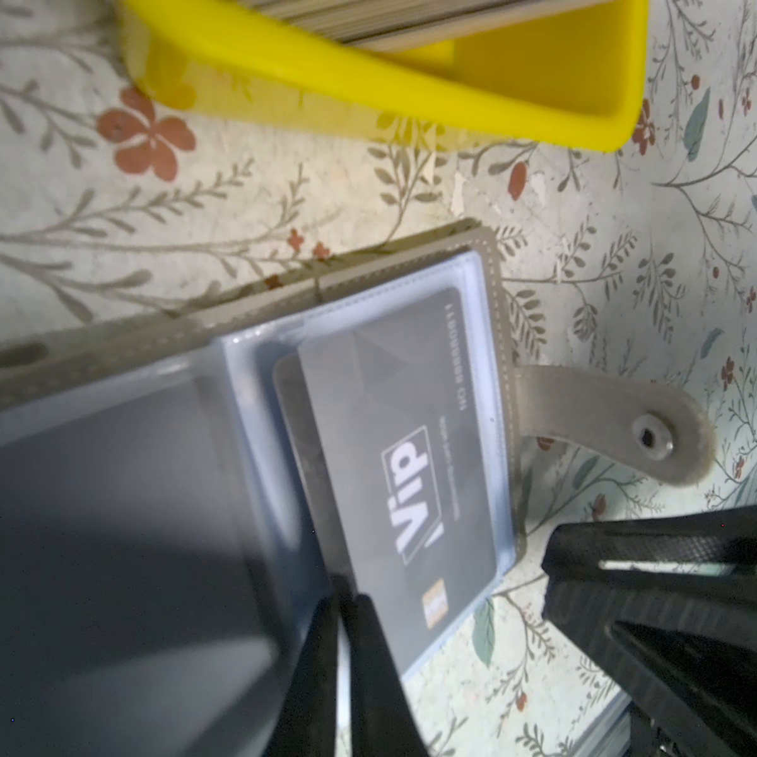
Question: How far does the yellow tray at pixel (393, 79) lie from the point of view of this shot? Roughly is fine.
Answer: 5 cm

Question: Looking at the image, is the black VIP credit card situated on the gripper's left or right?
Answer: right

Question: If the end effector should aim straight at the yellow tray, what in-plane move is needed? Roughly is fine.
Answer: right: 1 cm and up: 9 cm

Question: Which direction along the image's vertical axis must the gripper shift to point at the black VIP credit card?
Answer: up

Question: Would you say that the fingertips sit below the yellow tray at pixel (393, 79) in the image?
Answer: yes

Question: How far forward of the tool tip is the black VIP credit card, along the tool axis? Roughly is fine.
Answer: 2 cm

